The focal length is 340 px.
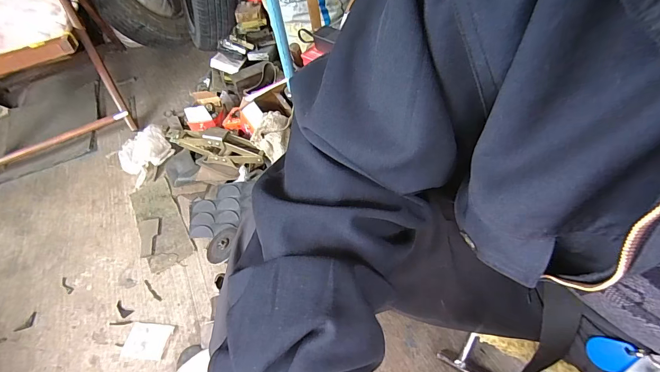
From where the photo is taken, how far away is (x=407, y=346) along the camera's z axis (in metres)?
0.66

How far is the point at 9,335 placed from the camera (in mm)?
746

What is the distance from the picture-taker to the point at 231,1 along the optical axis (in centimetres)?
123.0

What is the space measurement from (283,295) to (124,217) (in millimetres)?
928

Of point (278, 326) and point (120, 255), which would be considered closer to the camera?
point (278, 326)

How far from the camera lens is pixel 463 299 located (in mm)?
369

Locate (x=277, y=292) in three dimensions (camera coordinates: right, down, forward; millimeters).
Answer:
(-34, 68, 217)

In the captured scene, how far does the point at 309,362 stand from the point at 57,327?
0.84 meters

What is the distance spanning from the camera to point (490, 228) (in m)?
0.22

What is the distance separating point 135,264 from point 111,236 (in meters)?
0.13

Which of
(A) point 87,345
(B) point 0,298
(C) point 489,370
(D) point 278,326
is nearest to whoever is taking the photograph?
(D) point 278,326

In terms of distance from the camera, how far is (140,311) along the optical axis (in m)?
0.77

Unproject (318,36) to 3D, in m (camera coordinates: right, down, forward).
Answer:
(-0.032, -0.412, 0.945)

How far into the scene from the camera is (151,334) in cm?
73.3

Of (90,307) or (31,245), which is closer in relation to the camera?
(90,307)

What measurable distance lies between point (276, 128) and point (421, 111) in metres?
0.71

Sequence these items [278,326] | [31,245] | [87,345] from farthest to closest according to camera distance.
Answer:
[31,245]
[87,345]
[278,326]

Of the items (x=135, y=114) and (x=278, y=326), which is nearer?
(x=278, y=326)

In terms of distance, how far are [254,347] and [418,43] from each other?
196 millimetres

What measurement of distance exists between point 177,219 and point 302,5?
0.75 metres

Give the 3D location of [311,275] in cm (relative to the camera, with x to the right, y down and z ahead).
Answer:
(-1.2, 5.8, 21.9)

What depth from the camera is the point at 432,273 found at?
357mm

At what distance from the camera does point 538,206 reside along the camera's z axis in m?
0.18
